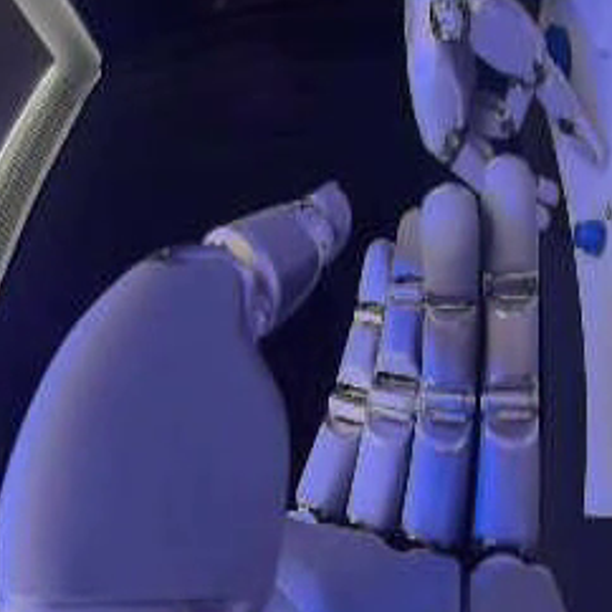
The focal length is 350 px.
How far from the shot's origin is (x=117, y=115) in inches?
46.01

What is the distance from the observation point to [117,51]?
56.47 inches

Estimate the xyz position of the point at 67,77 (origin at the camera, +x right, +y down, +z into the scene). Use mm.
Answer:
(-1116, -893, 1231)

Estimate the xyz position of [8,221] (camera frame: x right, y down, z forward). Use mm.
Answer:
(-1129, -275, 976)

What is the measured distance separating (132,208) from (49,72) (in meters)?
0.92

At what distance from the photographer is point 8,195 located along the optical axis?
0.98 metres

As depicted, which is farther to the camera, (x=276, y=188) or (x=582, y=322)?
(x=276, y=188)

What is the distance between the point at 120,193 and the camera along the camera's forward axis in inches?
38.60

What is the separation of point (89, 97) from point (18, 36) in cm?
43.2

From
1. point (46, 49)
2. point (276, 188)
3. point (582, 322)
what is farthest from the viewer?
point (46, 49)

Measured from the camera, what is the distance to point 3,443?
2.449 ft

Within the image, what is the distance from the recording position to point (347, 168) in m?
0.82

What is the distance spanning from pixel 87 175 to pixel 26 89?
542 mm

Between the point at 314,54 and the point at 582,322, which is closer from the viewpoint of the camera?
the point at 582,322

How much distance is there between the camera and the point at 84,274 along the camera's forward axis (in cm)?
89.2

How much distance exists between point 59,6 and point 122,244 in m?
1.28

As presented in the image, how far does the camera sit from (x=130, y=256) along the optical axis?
0.87 metres

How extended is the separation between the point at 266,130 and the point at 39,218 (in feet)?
3.07

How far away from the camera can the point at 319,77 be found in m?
0.96

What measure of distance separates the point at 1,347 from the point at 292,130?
1127mm

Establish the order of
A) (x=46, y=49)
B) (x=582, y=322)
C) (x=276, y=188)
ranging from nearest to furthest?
(x=582, y=322) → (x=276, y=188) → (x=46, y=49)

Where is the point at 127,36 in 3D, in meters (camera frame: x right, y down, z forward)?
(-0.877, -1.108, 1.372)

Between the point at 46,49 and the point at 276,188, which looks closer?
the point at 276,188
